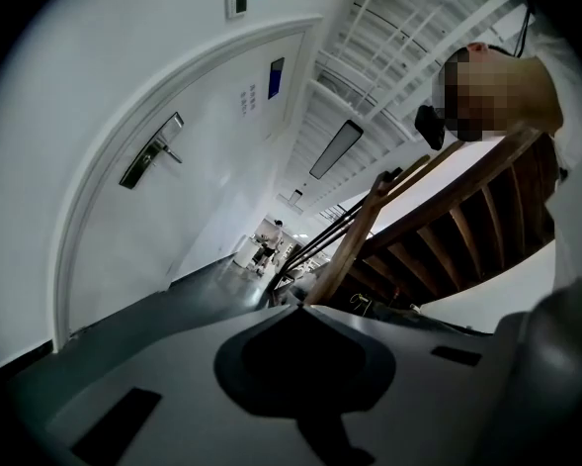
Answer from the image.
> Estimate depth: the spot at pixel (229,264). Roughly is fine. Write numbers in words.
Eleven feet
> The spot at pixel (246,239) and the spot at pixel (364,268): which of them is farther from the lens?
The spot at pixel (246,239)
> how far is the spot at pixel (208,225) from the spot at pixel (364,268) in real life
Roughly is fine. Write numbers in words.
Six feet
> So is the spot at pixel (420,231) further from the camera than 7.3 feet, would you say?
Nope
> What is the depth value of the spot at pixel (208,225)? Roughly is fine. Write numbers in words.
Five feet
